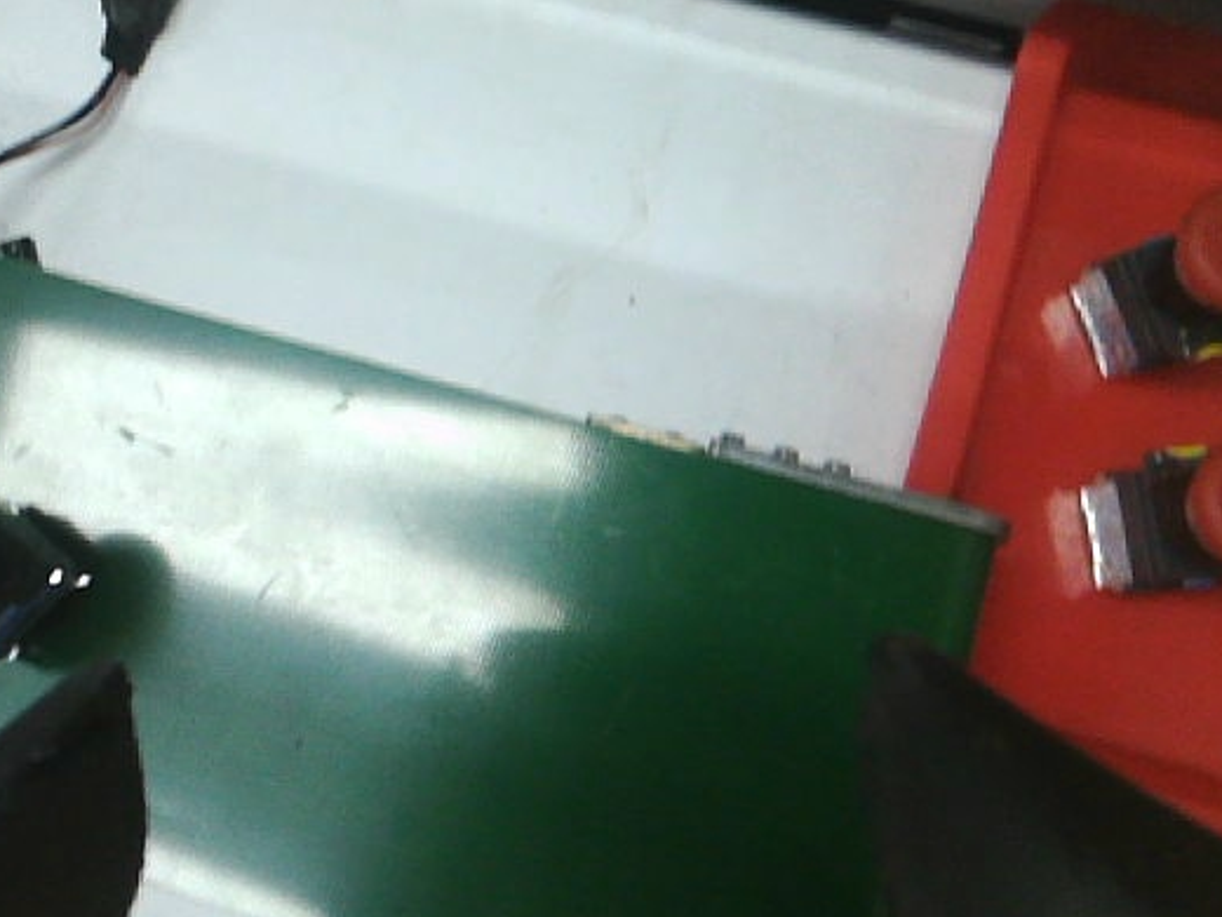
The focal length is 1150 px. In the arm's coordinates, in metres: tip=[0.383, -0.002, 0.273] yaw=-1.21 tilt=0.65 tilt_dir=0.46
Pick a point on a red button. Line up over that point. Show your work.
Red button: at (1197, 271)
Going straight down, the gripper lands at: (565, 750)
Offset right in the image ≈ 0.171 m
Offset up in the image ≈ 0.116 m
Image right, in the arm's axes = (cos(yaw), sin(yaw)) = (cos(-1.21), sin(-1.21)) = (0.353, -0.936)
Image up, in the arm's axes = (-sin(yaw), cos(yaw)) = (0.936, 0.353)
Move = offset right × image right + offset up × image up = 0.171 × (0.353, -0.936) + 0.116 × (0.936, 0.353) = (0.169, -0.119) m
Goal = tip + move = (0.383, -0.002) + (0.169, -0.119) = (0.552, -0.121) m
Distance to move = √(0.169² + (-0.119)²) = 0.207 m
Already lined up (within 0.02 m)? 0.207 ≥ 0.02, so no
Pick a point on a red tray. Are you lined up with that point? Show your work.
Red tray: at (1124, 121)
Going straight down, the gripper lands at: (565, 750)
Offset right in the image ≈ 0.193 m
Offset up in the image ≈ 0.197 m
Image right, in the arm's axes = (cos(yaw), sin(yaw)) = (cos(-1.21), sin(-1.21)) = (0.353, -0.936)
Image up, in the arm's axes = (-sin(yaw), cos(yaw)) = (0.936, 0.353)
Move = offset right × image right + offset up × image up = 0.193 × (0.353, -0.936) + 0.197 × (0.936, 0.353) = (0.253, -0.111) m
Goal = tip + move = (0.383, -0.002) + (0.253, -0.111) = (0.636, -0.113) m
Distance to move = √(0.253² + (-0.111)²) = 0.276 m
Lined up (within 0.02 m)? 0.276 ≥ 0.02, so no
